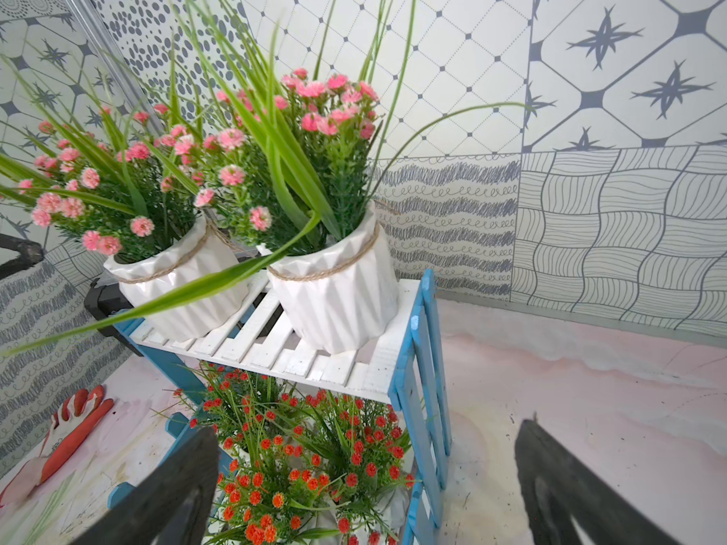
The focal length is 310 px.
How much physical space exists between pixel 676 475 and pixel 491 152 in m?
0.420

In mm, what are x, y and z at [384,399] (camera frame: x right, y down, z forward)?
(13, 77, 200)

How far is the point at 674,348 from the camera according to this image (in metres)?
0.443

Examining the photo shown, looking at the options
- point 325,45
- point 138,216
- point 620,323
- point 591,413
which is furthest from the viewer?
point 620,323

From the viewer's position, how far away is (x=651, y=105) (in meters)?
0.336

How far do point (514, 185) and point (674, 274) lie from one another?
0.812 ft

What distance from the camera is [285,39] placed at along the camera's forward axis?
1.565ft

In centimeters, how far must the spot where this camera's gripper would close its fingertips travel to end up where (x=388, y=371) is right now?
11.2

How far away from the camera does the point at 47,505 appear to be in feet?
1.610

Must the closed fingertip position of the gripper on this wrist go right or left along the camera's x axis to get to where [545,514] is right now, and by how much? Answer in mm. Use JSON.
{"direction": "right", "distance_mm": 48}

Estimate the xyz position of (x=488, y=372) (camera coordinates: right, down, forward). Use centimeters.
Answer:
(19.6, 14.7, 48.3)

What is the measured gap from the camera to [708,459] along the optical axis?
349 millimetres

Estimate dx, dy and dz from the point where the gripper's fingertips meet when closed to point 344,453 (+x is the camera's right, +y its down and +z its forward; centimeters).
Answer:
(-1.9, 11.6, 20.5)

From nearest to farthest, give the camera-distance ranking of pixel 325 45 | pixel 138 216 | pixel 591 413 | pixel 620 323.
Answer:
pixel 138 216, pixel 591 413, pixel 325 45, pixel 620 323

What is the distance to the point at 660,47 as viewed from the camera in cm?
30.7

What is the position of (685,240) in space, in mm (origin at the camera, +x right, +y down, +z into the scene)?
(421, -38, 399)

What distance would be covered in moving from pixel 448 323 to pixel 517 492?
0.849ft

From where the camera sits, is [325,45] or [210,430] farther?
[325,45]

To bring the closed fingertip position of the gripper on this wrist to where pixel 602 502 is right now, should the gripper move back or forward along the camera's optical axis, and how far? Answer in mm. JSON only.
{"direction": "back", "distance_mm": 32}

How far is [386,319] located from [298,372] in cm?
7.3

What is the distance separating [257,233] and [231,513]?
0.236 metres

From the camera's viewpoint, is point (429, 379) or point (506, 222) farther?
point (506, 222)

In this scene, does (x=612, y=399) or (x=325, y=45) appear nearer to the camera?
(x=612, y=399)

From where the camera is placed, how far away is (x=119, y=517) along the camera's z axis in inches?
2.48

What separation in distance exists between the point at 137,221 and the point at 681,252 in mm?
605

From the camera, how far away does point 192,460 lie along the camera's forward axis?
8.3 centimetres

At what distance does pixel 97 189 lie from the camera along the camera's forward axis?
0.183 metres
